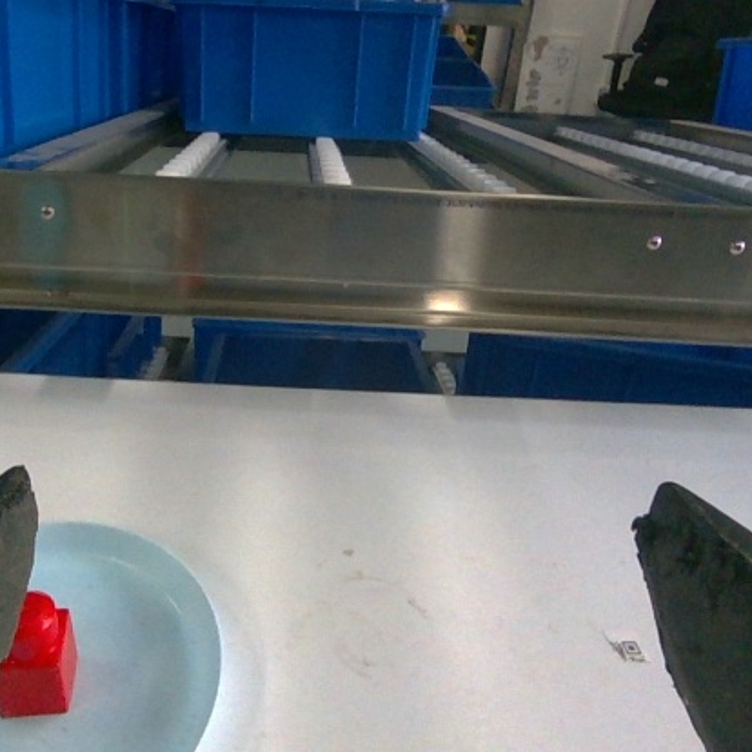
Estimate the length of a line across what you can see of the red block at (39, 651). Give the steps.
Physical size: about 5.9 cm
Endpoints: (30, 716), (48, 594)
Size in pixels = sqrt((48 - 30)^2 + (716 - 594)^2) = 123 px
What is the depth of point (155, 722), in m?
0.334
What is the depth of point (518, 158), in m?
0.855
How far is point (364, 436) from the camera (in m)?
0.541
